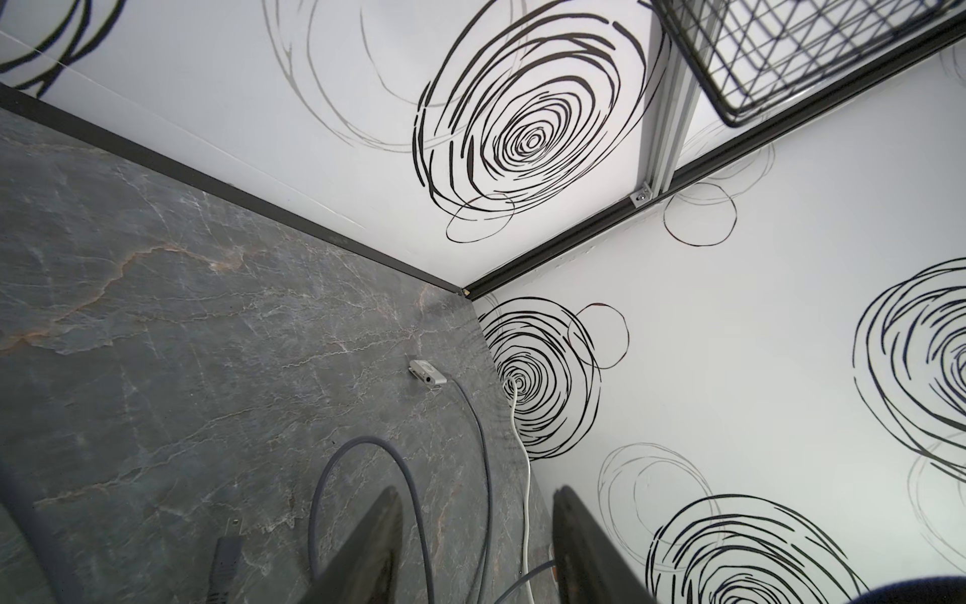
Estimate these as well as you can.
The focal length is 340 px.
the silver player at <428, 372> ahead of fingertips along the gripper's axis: 0.254 metres
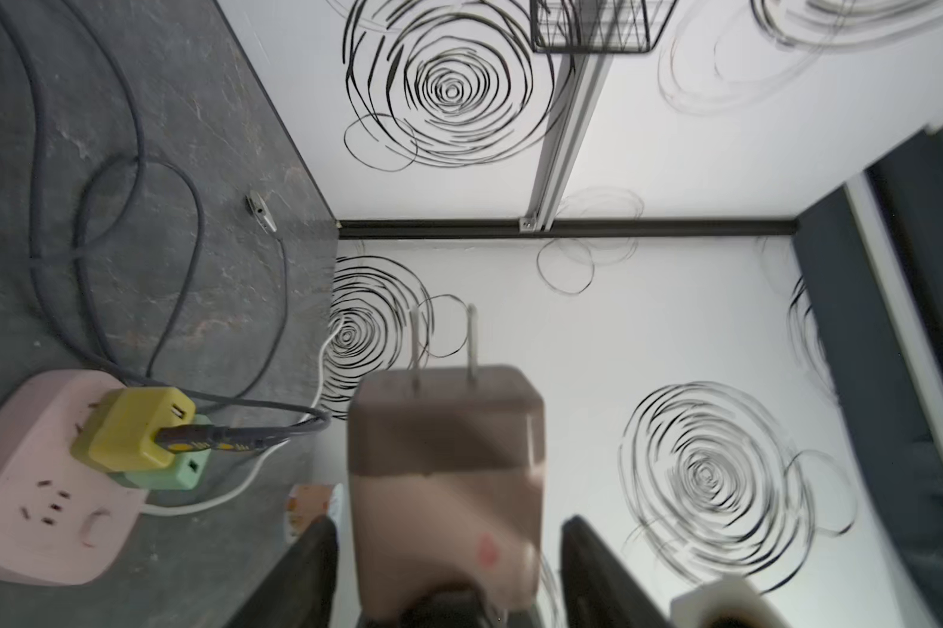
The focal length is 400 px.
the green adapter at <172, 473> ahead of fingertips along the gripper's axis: 0.110 metres
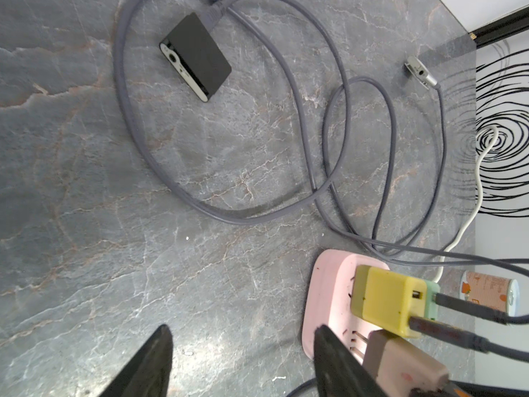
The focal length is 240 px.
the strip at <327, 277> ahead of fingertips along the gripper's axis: 0.098 metres
